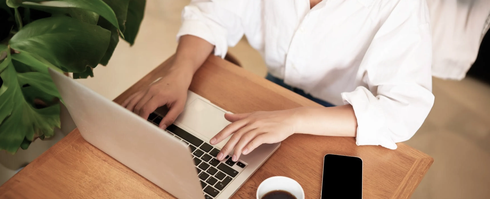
From where this photo was taken, how far away is the spot at pixel x=365, y=8? Roughly is fine. Answer in a sentence.
Looking through the camera, the spot at pixel x=365, y=8 is about 1025 mm away.
Guess how far the black key located at x=184, y=135 is from the lens. Roughly is fine. Answer in a sentence.
From the lens, the black key located at x=184, y=135 is about 973 mm away.
Give the depth of the shirt cuff located at x=369, y=119 relative to the camera. Roughly is fine. Answer in a sentence.
The shirt cuff located at x=369, y=119 is at a depth of 957 mm.
Is the spot at pixel x=99, y=34 less than 700 mm from the camera? (yes/no)
no
how far between the shirt cuff located at x=369, y=119 and the black key located at x=184, y=135
Roughly is fine. Answer in a sentence.
The direct distance between the shirt cuff located at x=369, y=119 and the black key located at x=184, y=135 works out to 353 mm.
Estimate depth: the large green leaf located at x=63, y=42. Roughly is fine. Answer in a sentence.
From the lens, the large green leaf located at x=63, y=42 is about 875 mm away.
Compare the spot at pixel x=289, y=40 with the spot at pixel x=214, y=123: which one is closer to the camera? Answer in a sentence.
Depth-wise, of the spot at pixel x=289, y=40 and the spot at pixel x=214, y=123, the nearer is the spot at pixel x=214, y=123.
